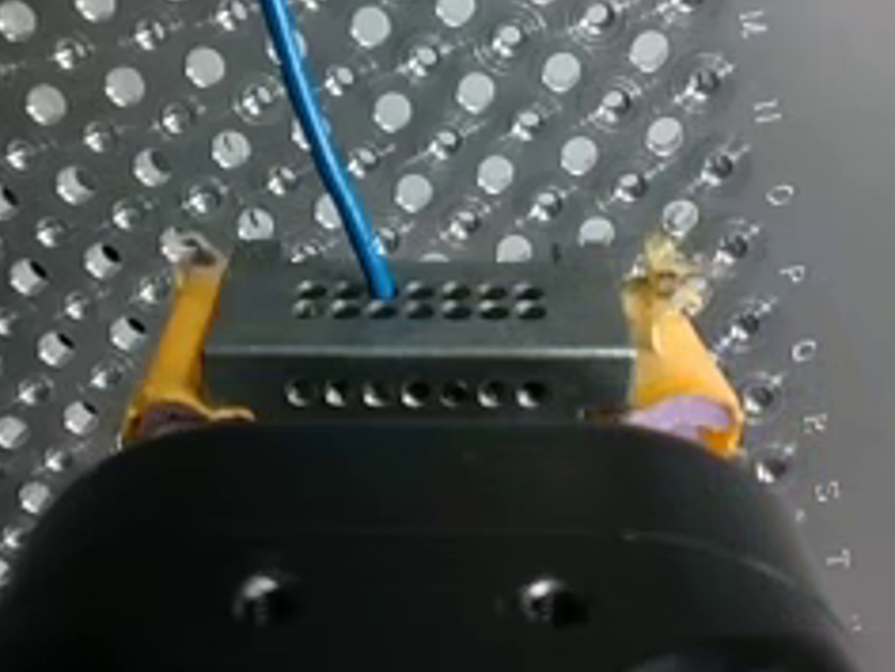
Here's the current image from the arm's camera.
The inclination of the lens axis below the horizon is 66°.
